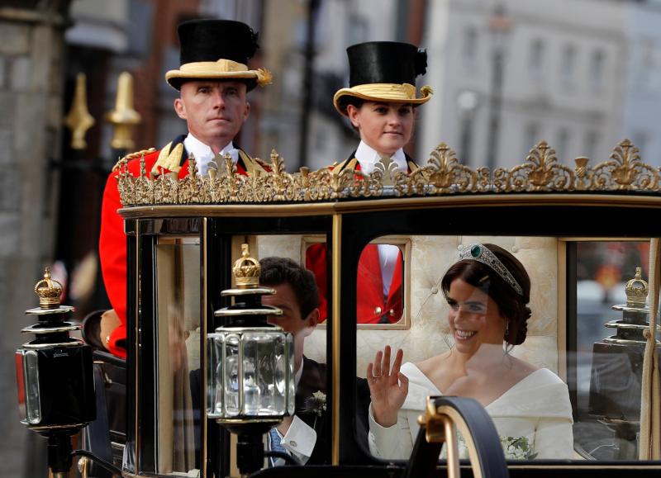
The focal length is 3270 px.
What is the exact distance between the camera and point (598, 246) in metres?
10.7

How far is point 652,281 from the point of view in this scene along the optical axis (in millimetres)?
10641

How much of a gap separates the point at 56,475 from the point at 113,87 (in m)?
28.8

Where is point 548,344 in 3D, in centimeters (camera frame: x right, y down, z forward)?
(70, 34, 1051)

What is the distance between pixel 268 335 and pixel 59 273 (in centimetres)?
1360

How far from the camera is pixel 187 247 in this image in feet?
36.6

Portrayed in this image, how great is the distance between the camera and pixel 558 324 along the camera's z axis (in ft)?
34.8

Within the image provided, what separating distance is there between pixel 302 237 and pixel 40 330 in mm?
1458

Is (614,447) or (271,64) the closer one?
(614,447)

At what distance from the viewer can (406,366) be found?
10.3 metres

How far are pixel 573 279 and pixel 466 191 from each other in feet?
2.53

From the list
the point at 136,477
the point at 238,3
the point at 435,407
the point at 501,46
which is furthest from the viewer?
the point at 501,46

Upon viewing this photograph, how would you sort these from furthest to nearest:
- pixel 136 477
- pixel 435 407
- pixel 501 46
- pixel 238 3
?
pixel 501 46
pixel 238 3
pixel 136 477
pixel 435 407

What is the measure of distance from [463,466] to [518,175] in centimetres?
91

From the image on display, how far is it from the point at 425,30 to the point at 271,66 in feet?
52.8

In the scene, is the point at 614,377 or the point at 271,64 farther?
the point at 271,64

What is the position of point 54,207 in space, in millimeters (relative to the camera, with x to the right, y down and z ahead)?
(-1934, -220, 22875)

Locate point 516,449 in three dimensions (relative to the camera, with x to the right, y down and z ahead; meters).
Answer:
(0.59, 0.66, 10.27)

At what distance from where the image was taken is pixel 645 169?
10094 mm

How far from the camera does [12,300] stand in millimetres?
22203

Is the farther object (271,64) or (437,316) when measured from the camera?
(271,64)

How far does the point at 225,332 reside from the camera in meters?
9.87

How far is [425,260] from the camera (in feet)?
33.8
